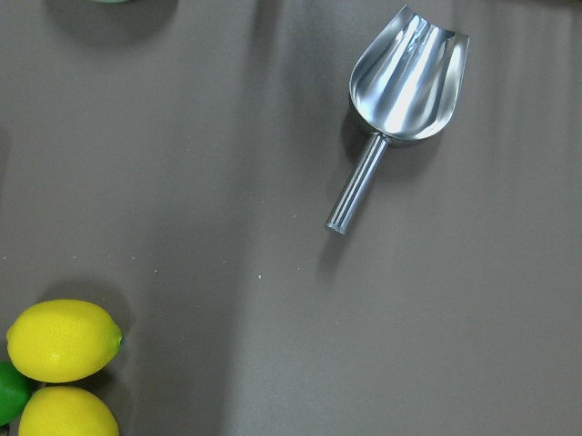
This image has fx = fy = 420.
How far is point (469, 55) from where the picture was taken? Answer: 42.0 centimetres.
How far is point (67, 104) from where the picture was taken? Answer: 40.8 centimetres.
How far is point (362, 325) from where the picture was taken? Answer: 39.5 centimetres.
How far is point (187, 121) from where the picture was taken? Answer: 40.9 centimetres.
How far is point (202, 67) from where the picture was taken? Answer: 41.4 centimetres.
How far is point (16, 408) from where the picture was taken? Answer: 34.6 centimetres.
